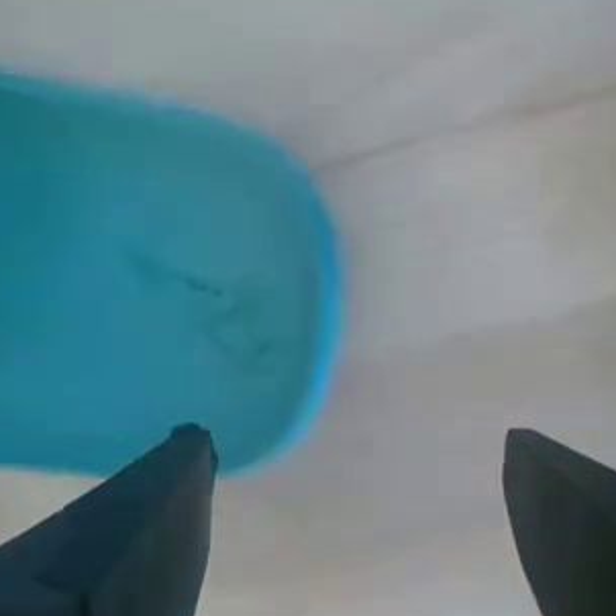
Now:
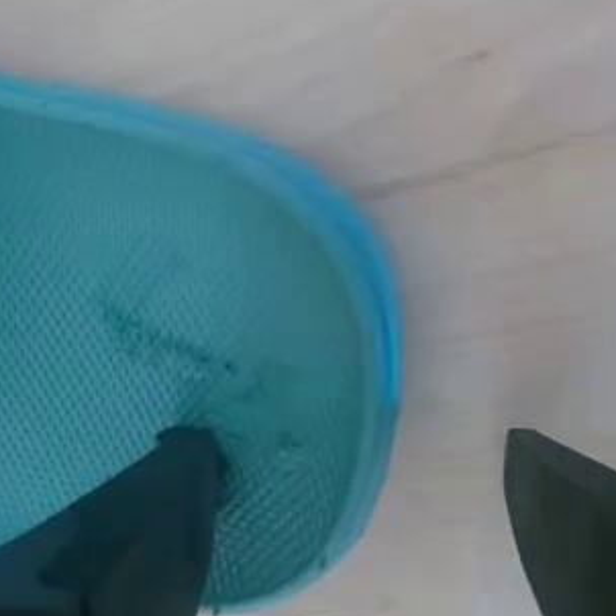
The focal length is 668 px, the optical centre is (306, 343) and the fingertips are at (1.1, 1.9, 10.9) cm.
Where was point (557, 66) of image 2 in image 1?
[437, 80]
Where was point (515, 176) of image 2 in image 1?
[410, 154]
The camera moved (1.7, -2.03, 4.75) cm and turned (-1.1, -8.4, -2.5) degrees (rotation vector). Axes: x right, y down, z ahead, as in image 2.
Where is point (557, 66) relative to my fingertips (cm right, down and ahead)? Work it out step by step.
In image 1: (437, 80)
Lens distortion: small
Corrected for the turn = (437, 80) rotated by (1.1, 8.4, 2.5) degrees = (556, 62)
Disparity in y = 62 - 66 = -4 px, too small to triangulate
Estimated depth ≈ 9.7 cm
Right of the camera = (x - centre x) * depth / focal length = (557 - 306) * 9.7 / 668 = 3.6 cm
Down from the camera = (y - centre y) * depth / focal length = (66 - 343) * 9.7 / 668 = -4.0 cm
From the fingertips = (right, down, depth) - fingertips = (3.6, -4.0, 9.7) - (1.1, 1.9, 10.9) = (2.5, -5.9, -1.2) cm
If I closed now, would that point be between the fingertips? no
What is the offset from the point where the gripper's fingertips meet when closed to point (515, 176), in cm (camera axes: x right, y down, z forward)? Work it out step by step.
In image 1: (410, 154)
Lens distortion: small
Corrected for the turn = (410, 154) rotated by (1.1, 8.4, 2.5) degrees = (523, 140)
Disparity in y = 140 - 176 = -36 px
Pixels from centre = 140 - 343 = -203 px
Depth = (focal length * move down - pixels from centre * move ahead) / disparity = (668 * (-2.03) - (-203) * 4.75) / (-36) = (-1356.04 - (-964.25)) / (-36) = -391.79 / (-36) = 10.9 cm
Right of the camera = (x - centre x) * depth / focal length = (515 - 306) * 10.9 / 668 = 3.4 cm
Down from the camera = (y - centre y) * depth / focal length = (176 - 343) * 10.9 / 668 = -2.7 cm
From the fingertips = (right, down, depth) - fingertips = (3.4, -2.7, 10.9) - (1.1, 1.9, 10.9) = (2.3, -4.6, 0.0) cm
If I closed now, would that point be between the fingertips? no
